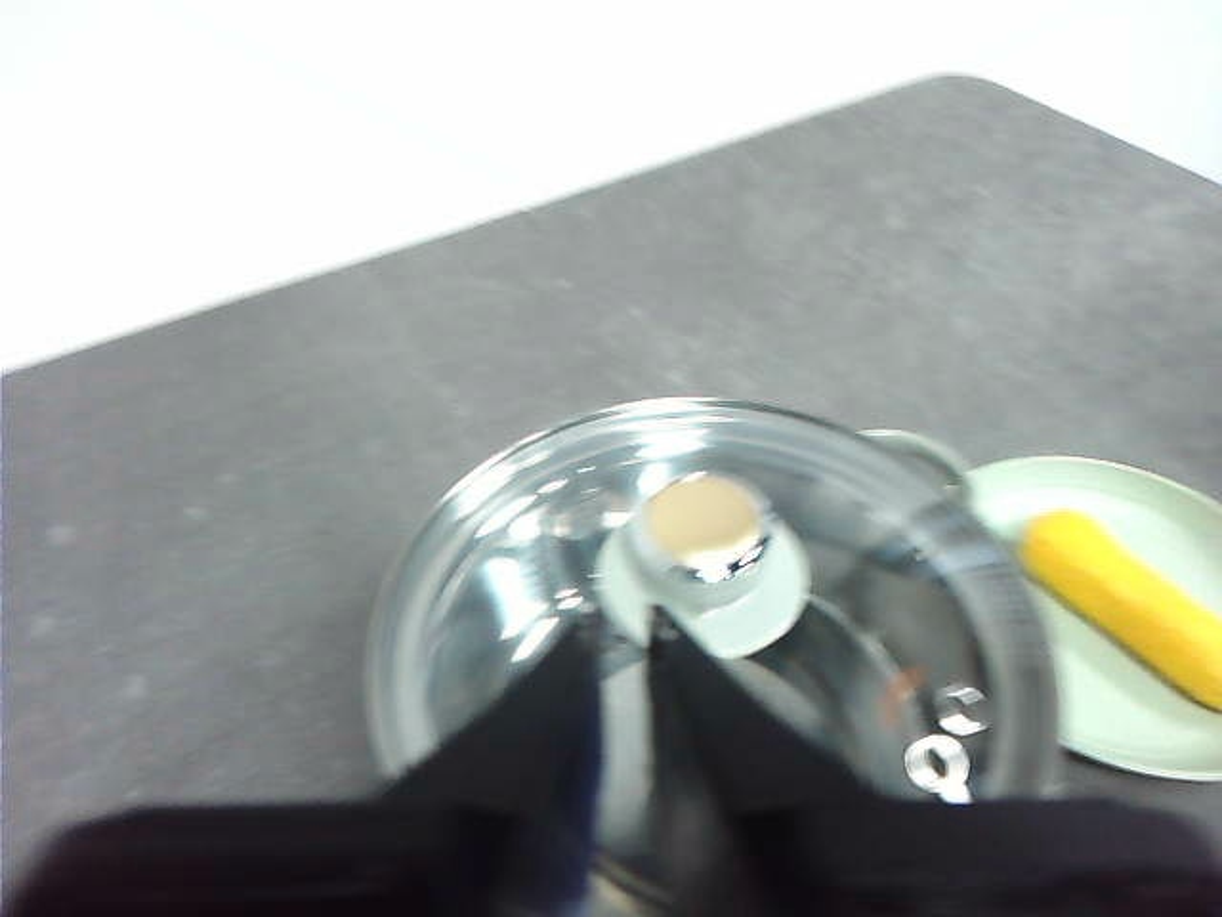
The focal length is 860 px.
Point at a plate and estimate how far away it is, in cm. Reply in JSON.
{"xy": [1127, 717], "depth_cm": 42.7}
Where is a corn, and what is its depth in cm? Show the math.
Pixel: (1066, 549)
Endpoints: (1110, 635), (1156, 574)
Size in pixels = sqrt((1156 - 1110)**2 + (635 - 574)**2) = 76 px
Physical size ~ 3.9 cm
Distance = focal length * physical size / size in pixels = 860 * 3.9 / 76 = 44.1 cm
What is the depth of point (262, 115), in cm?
65.6
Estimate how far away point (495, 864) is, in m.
0.063
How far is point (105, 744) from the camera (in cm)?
44.7
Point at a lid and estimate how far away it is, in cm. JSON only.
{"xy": [888, 572], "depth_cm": 37.4}
